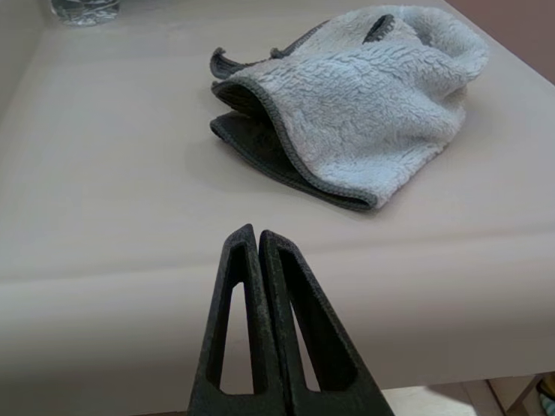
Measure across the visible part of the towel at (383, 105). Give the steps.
Real span ~ 11.0 cm
Opposite edges: (264, 59), (456, 134)
Apparent span = sqrt((456 - 264)**2 + (134 - 59)**2) = 206 px
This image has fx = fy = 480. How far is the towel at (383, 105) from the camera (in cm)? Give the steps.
Depth = focal length * real span / apparent span = 480 * 11.0 / 206 = 25.6 cm
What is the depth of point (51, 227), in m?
0.243
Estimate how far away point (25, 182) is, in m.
0.272
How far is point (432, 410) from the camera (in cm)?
99.0
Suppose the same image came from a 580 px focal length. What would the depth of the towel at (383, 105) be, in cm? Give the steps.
Depth = focal length * real span / apparent span = 580 * 11.0 / 206 = 31.0 cm
